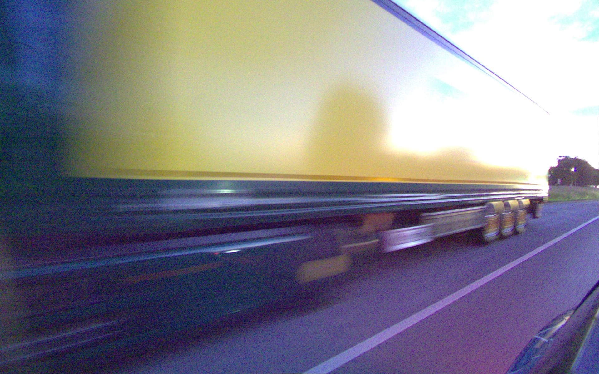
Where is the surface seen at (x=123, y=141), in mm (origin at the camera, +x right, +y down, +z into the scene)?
(-1235, -294, 2224)

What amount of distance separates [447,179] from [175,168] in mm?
4841

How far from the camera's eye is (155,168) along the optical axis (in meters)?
2.29

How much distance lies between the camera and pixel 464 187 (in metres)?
6.05

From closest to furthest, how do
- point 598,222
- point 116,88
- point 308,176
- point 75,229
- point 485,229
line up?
point 116,88
point 75,229
point 308,176
point 485,229
point 598,222

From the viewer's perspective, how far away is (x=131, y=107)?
7.39ft

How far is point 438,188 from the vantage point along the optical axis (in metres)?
5.44

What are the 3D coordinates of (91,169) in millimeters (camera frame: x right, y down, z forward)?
(-1390, -94, 2109)

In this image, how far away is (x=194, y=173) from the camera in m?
2.48

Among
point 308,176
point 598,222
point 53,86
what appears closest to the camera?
point 53,86

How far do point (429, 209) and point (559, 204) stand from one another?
898 inches

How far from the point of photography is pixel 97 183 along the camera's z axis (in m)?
2.13

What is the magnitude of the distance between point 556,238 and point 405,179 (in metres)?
6.72

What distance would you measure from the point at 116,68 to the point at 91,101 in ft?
1.01

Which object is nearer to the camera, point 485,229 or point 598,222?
point 485,229

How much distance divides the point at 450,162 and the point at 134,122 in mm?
5298

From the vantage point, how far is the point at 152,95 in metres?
2.34

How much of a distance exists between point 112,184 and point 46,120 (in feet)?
1.80

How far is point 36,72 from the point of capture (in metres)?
1.92

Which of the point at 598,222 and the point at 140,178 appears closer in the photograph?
the point at 140,178

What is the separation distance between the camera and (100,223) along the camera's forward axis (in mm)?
2144

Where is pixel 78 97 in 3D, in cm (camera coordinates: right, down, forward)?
(-144, -55, 207)

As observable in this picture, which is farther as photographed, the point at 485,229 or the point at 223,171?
the point at 485,229
